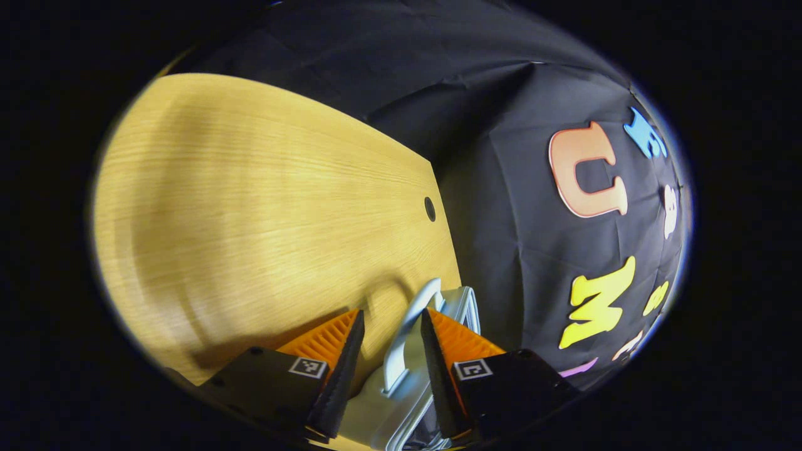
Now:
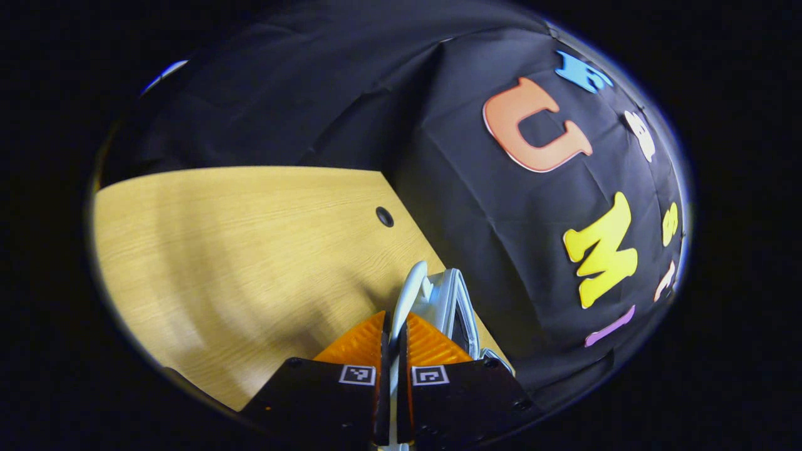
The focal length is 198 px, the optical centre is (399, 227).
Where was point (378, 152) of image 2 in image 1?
[436, 142]
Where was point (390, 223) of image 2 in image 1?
[432, 217]
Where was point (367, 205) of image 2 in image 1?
[419, 192]
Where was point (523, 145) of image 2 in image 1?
[574, 185]
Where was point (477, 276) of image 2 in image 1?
[488, 294]
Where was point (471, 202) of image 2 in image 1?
[509, 222]
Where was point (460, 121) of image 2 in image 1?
[527, 142]
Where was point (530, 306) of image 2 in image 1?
[518, 335]
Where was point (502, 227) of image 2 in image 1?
[527, 254]
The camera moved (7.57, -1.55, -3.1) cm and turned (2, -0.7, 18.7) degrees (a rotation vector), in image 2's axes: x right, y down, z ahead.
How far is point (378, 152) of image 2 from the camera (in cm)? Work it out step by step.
Match in image 1: (436, 142)
Lens distortion: too large to triangulate
Estimated depth ≈ 50.5 cm
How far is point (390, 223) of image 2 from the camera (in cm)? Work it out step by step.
Match in image 1: (432, 217)
Lens distortion: small
With the camera's turn undone = (432, 217) rotated by (-2, 0.7, -18.7) degrees = (431, 213)
Disparity in x = 431 - 390 = 41 px
Pixels from centre = 431 - 399 = 32 px
Depth = (focal length × move right - pixels from centre × move ahead) / disparity = (198 × 7.57 - 32 × (-3.1)) / 41 = (1498.86 - (-99.2)) / 41 = 1598.06 / 41 = 39.0 cm
